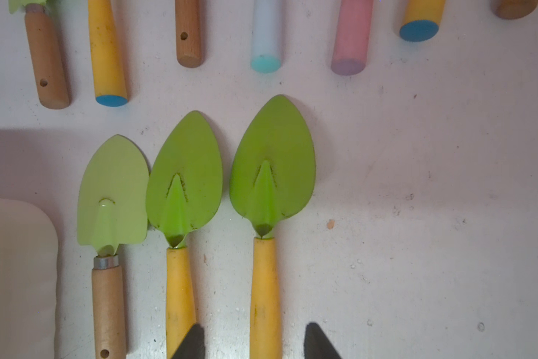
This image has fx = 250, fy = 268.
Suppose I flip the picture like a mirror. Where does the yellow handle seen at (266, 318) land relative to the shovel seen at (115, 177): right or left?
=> left
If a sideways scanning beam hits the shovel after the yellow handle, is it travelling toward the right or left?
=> left
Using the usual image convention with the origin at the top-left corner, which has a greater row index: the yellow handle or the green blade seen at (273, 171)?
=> the yellow handle
